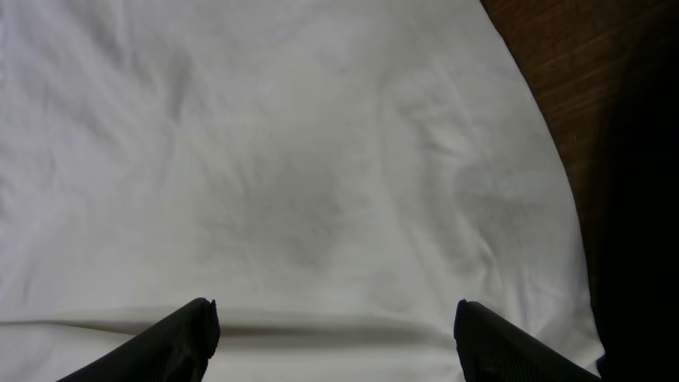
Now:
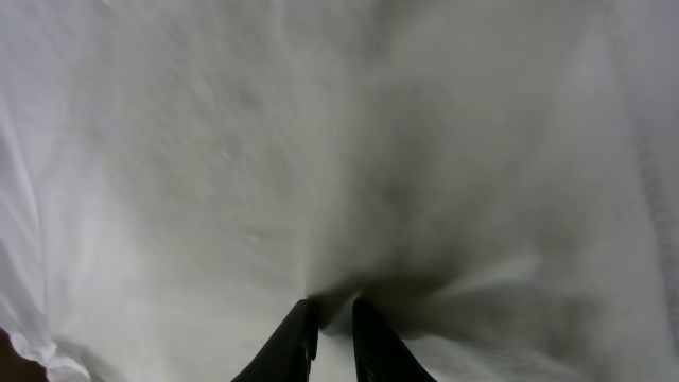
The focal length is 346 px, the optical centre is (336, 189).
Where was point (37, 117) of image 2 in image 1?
[164, 244]
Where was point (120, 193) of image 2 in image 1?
[205, 293]
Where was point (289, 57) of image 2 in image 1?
[337, 233]
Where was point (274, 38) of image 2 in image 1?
[332, 226]
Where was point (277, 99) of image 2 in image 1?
[329, 248]
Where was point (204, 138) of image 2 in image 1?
[283, 262]
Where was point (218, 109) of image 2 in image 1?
[296, 250]
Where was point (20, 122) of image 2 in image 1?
[145, 246]
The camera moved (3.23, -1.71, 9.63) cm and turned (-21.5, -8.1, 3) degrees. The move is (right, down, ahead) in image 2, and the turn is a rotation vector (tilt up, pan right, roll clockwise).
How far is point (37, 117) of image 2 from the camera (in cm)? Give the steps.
In image 1: (164, 244)
Lens distortion: small
Without the rotation = (164, 244) rotated by (21.5, 8.1, -3) degrees = (220, 120)
Parallax in x = 220 − 37 = 183 px
Pixels from centre = 220 − 336 = -116 px
Depth = (focal length × move right − pixels from centre × move ahead) ÷ parallax = (346 × 3.23 − (-116) × 9.63) ÷ 183 = (1117.58 − (-1117.08)) ÷ 183 = 2234.66 ÷ 183 = 12.2 cm
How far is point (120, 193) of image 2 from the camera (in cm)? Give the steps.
In image 1: (205, 293)
Lens distortion: small
Without the rotation = (205, 293) rotated by (21.5, 8.1, -3) degrees = (265, 163)
Parallax in x = 265 − 120 = 145 px
Pixels from centre = 265 − 336 = -71 px
Depth = (focal length × move right − pixels from centre × move ahead) ÷ parallax = (346 × 3.23 − (-71) × 9.63) ÷ 145 = (1117.58 − (-683.73)) ÷ 145 = 1801.31 ÷ 145 = 12.4 cm
